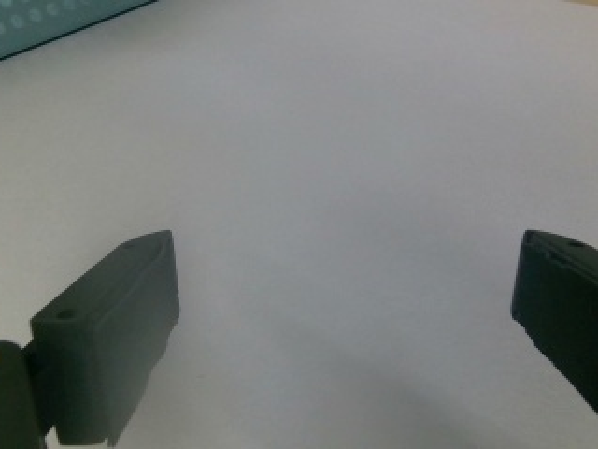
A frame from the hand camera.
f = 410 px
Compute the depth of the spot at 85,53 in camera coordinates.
34.0 cm
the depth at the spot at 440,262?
17.0 cm
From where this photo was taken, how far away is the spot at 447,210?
18.8 cm
